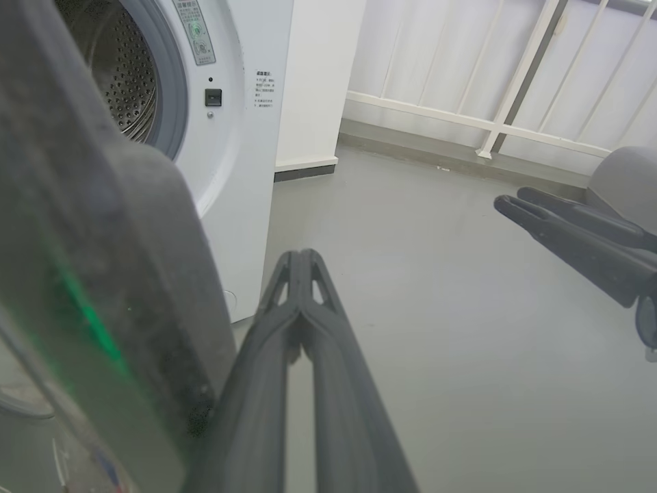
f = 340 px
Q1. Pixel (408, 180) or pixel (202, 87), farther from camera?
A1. pixel (408, 180)

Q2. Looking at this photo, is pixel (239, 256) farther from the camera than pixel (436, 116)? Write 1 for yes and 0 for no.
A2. 0

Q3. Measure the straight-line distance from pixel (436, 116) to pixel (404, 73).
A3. 0.27 meters

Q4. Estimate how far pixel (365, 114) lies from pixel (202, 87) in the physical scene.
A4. 1.58 meters

